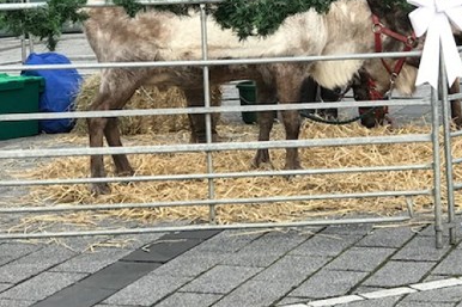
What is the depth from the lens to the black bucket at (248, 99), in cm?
1019.5
